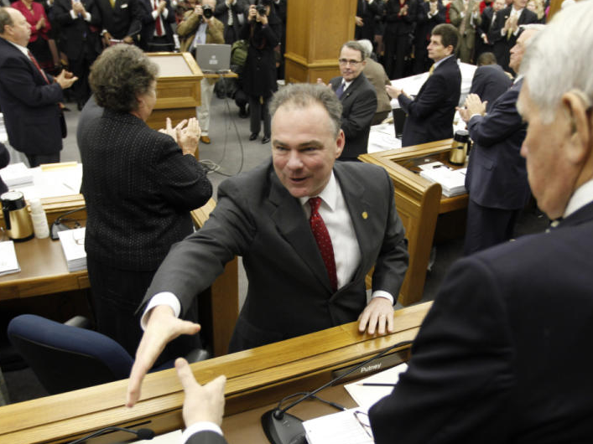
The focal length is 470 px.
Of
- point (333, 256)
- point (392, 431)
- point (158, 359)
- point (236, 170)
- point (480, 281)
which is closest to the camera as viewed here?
point (480, 281)

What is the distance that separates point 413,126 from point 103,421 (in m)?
3.60

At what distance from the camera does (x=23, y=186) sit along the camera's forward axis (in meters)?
3.01

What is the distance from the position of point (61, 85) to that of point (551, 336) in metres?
4.01

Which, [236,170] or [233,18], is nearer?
[236,170]

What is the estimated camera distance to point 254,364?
4.35ft

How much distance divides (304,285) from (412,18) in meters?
8.91

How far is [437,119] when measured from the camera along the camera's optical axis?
404cm

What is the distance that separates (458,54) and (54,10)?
6921 millimetres

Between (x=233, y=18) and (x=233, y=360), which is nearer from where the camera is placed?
(x=233, y=360)

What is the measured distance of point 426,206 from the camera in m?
3.15

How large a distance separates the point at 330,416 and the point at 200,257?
1.95ft

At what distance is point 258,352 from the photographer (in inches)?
54.6

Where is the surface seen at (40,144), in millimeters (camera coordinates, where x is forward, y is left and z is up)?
(3704, 2064, 626)

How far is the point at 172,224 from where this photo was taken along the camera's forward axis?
7.28 ft

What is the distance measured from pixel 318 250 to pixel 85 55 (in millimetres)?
6829

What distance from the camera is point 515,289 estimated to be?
2.08ft

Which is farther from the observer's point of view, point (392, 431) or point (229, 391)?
point (229, 391)

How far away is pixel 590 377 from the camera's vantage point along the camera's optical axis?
64 centimetres

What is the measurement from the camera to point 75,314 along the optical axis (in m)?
2.83

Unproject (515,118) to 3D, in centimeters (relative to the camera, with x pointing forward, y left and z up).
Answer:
(294, -127, 60)

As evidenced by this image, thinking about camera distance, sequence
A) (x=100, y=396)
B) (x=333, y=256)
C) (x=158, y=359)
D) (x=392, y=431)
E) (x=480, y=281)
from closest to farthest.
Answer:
1. (x=480, y=281)
2. (x=392, y=431)
3. (x=100, y=396)
4. (x=333, y=256)
5. (x=158, y=359)

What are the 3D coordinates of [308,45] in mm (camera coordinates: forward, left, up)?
(6679, -144, 2407)
